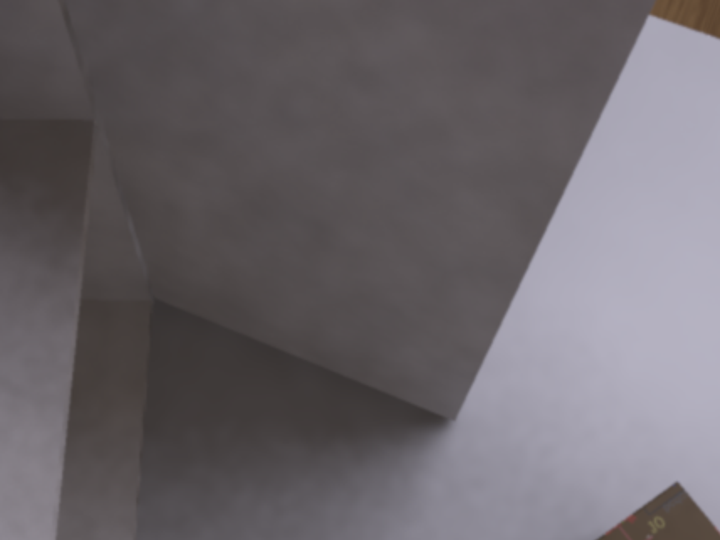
<question>How far away does the surface at (169, 307) sit from the point where this was shot?</question>
<answer>67.7 cm</answer>
<question>Which of the surface at (456, 21) and the surface at (180, 461) is the camera farther from?</question>
<answer>the surface at (180, 461)</answer>
<question>What's the camera's distance to the surface at (192, 244)?</question>
<answer>57.4 cm</answer>
<question>Is the surface at (116, 397) out past 100 cm from the camera? Yes or no?</question>
<answer>no</answer>
<question>quick q: the surface at (105, 384) under 30 cm from the cam? Yes or no?</question>
<answer>no</answer>
